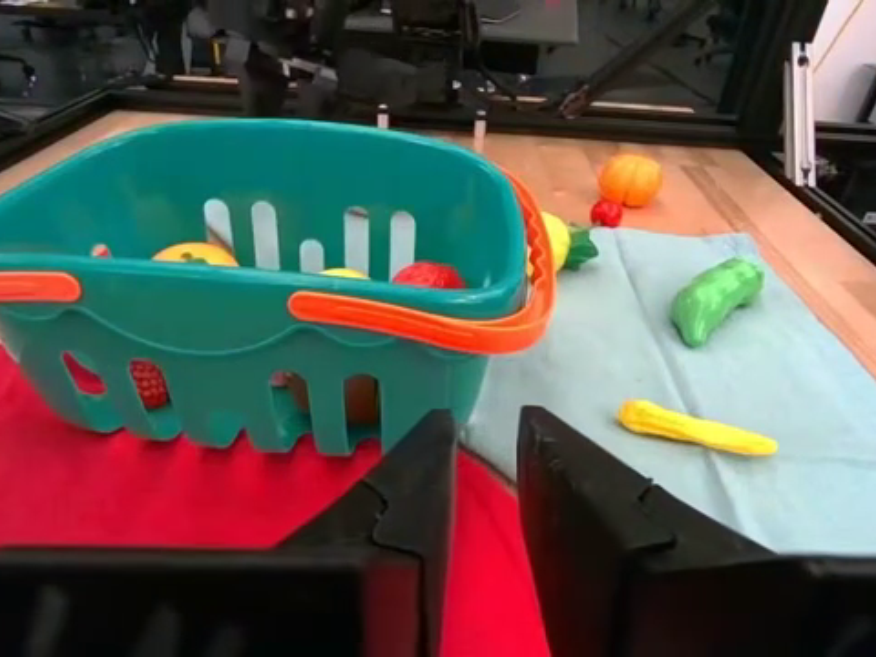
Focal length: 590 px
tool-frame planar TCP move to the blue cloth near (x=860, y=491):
right: 0.175 m and down: 0.096 m
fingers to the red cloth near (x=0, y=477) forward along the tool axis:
0.107 m
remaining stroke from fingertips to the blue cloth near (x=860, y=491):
0.120 m
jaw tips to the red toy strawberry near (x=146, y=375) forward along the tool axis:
0.110 m
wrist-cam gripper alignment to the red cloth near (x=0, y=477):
left: 0.188 m and down: 0.081 m
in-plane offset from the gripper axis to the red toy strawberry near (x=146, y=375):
left: 0.121 m and down: 0.036 m
